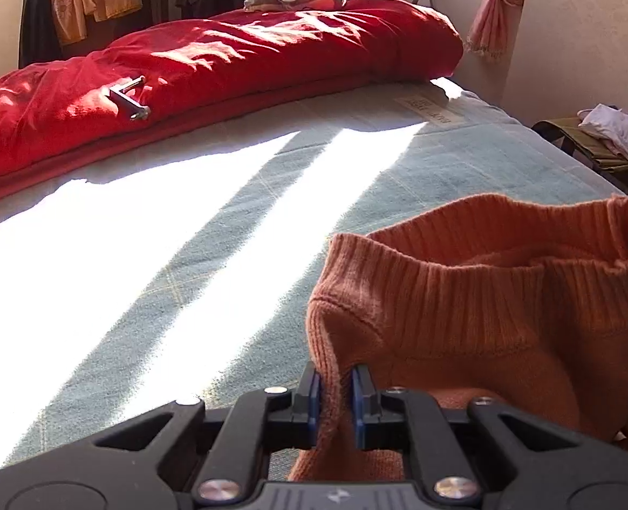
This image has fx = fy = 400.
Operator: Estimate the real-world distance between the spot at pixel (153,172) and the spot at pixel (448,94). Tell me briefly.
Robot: About 67.0 centimetres apart.
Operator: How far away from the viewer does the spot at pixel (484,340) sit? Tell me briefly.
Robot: 14.8 centimetres.
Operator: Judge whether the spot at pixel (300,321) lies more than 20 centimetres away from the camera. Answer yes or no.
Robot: Yes
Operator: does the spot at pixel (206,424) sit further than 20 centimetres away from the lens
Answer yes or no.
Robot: No
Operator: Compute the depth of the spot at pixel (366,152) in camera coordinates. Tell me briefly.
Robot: Depth: 59.2 centimetres.
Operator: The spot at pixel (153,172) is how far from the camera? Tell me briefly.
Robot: Depth: 55.2 centimetres.
